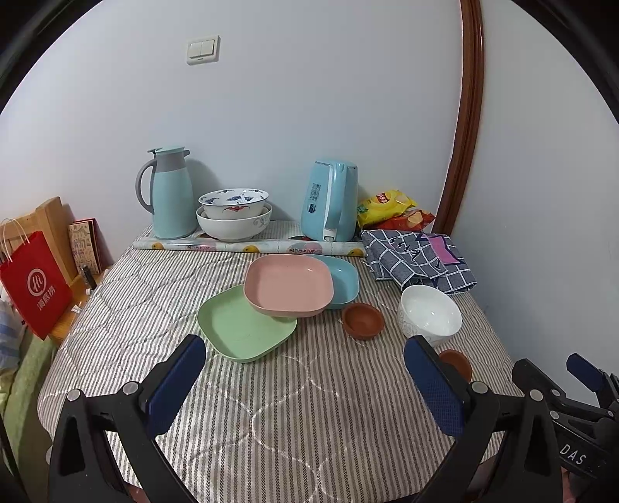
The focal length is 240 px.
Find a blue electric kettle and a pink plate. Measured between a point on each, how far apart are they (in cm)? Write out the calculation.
Blue electric kettle: at (329, 206), depth ≈ 49.0 cm
Pink plate: at (284, 285), depth ≈ 41.3 cm
Offset in the image plane ≈ 18.3 cm
Depth offset = 49.0 - 41.3 = 7.7 cm
Distance = √(offset in the image plane² + depth offset²) = √(18.3² + 7.7²) = 19.9 cm
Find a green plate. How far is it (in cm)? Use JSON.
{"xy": [243, 334], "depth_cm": 35.8}
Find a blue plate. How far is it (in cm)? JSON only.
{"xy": [344, 274], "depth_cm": 49.2}
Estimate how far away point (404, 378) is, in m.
0.312
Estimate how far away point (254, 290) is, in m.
0.391
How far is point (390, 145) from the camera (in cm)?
60.9
